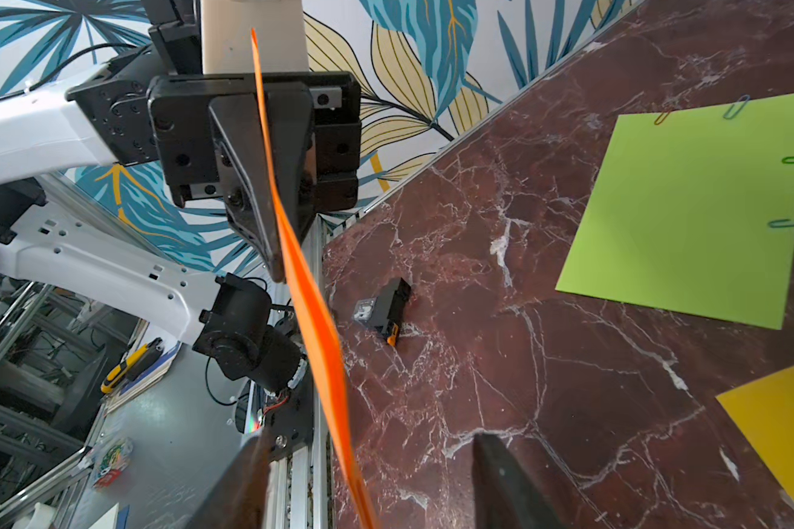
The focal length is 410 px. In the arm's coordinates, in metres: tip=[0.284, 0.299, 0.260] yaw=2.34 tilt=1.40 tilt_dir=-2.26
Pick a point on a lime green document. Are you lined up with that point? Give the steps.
Lime green document: at (678, 245)
Going straight down, the gripper lands: below the image
Offset right in the image ≈ 0.143 m
Offset up in the image ≈ 0.211 m
Image right, in the arm's axes = (cos(yaw), sin(yaw)) = (cos(2.34), sin(2.34)) = (-0.696, 0.718)
Image up, in the arm's axes = (-sin(yaw), cos(yaw)) = (-0.718, -0.696)
Move = offset right · image right + offset up · image up = 0.143 · (-0.696, 0.718) + 0.211 · (-0.718, -0.696) = (-0.251, -0.044) m
Goal = tip + move = (0.284, 0.299) + (-0.251, -0.044) = (0.033, 0.255) m
Length of the move = √((-0.251)² + (-0.044)²) = 0.255 m
Lined up (within 0.02 m)? 0.255 ≥ 0.02, so no
